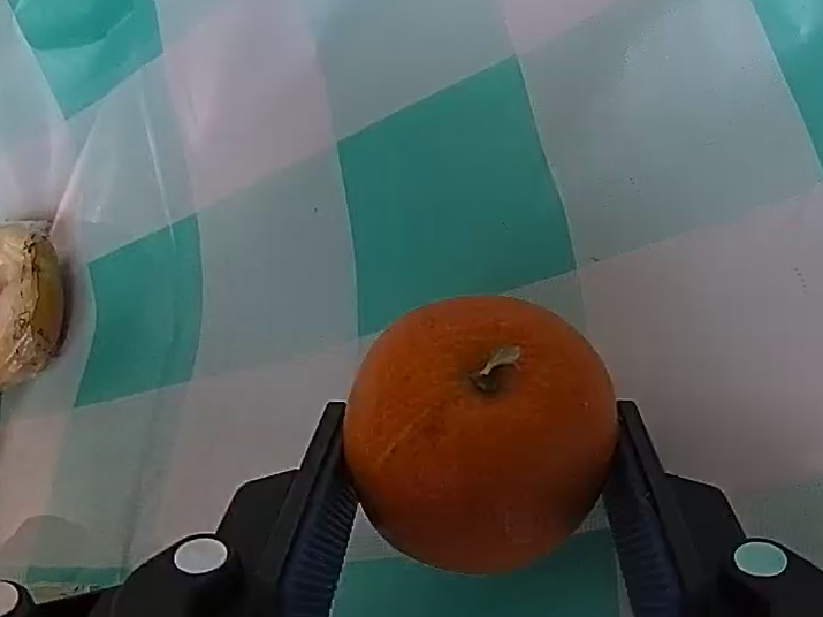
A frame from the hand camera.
- the orange fruit near (478, 433) aperture needed: 4 cm
- the orange fruit near (478, 433) distance from lens: 9 cm
